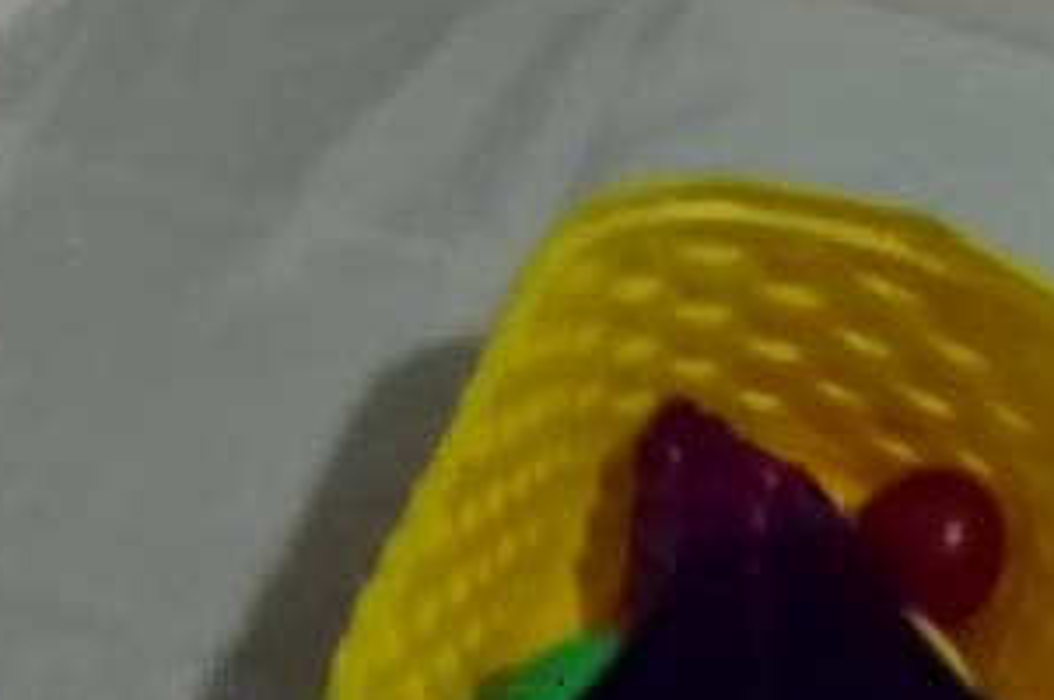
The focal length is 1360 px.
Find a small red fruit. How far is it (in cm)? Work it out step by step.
Pixel: (940, 537)
Edges: (907, 474), (980, 606)
Size in the image = √((980 - 907)² + (606 - 474)²) = 151 px
Actual size ≈ 4.7 cm
Depth = focal length · actual size / size in the image = 1360 · 4.7 / 151 = 42.3 cm
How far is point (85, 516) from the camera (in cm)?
38.7
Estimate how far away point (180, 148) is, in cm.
50.6
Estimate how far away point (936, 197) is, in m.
0.547
